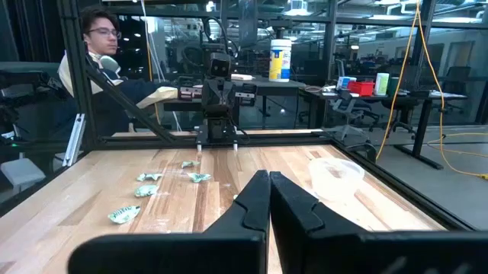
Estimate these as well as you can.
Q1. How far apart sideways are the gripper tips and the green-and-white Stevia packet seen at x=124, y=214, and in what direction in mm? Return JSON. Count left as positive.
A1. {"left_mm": 223}

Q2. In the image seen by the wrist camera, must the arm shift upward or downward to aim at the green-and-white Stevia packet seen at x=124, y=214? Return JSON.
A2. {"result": "down"}

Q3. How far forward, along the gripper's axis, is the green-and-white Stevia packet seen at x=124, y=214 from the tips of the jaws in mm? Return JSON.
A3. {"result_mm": 252}

